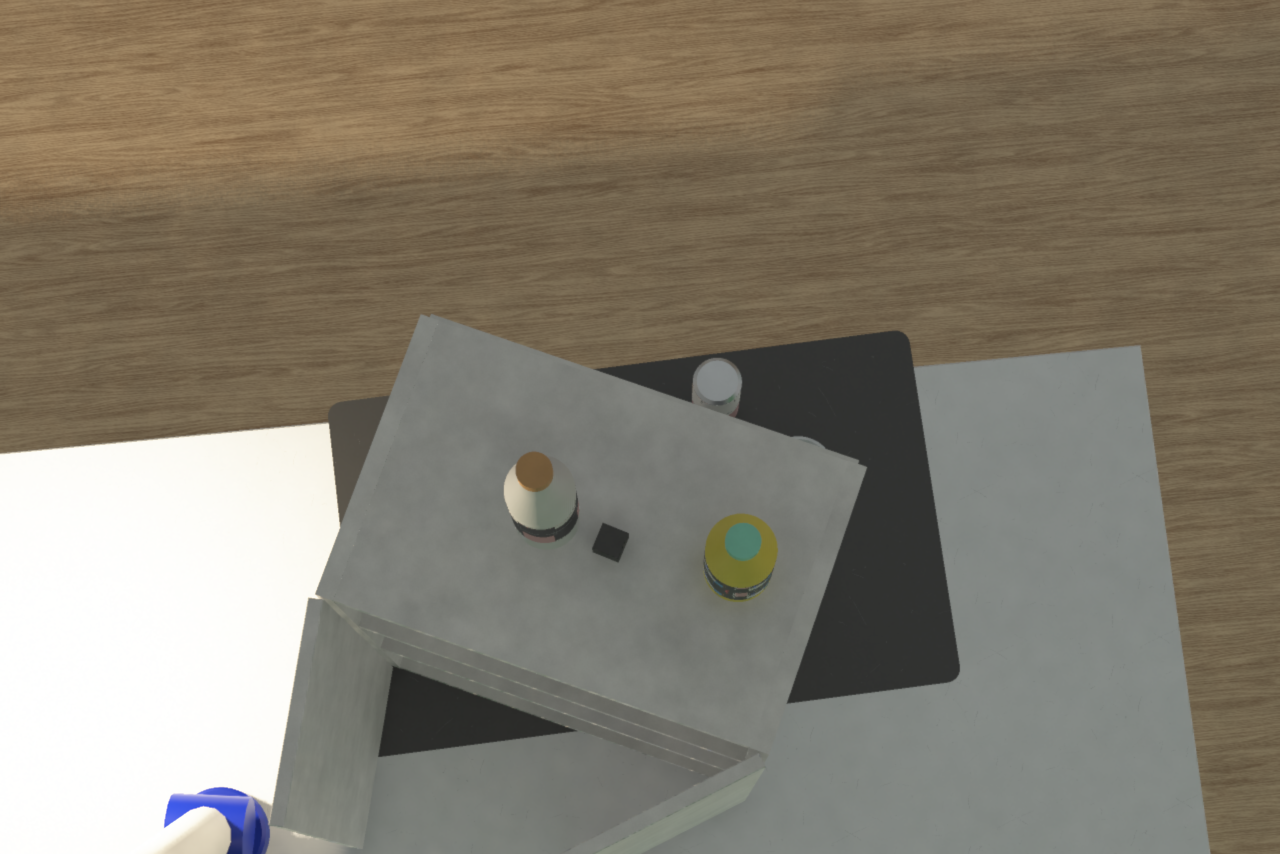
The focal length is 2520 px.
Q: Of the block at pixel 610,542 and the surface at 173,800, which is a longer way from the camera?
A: surface at 173,800
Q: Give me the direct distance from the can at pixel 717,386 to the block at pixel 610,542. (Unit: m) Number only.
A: 0.55
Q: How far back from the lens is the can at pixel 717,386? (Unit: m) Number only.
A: 2.73
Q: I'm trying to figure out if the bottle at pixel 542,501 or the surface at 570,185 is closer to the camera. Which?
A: bottle at pixel 542,501
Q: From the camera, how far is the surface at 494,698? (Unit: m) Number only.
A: 2.78
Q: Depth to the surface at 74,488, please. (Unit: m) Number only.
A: 2.85
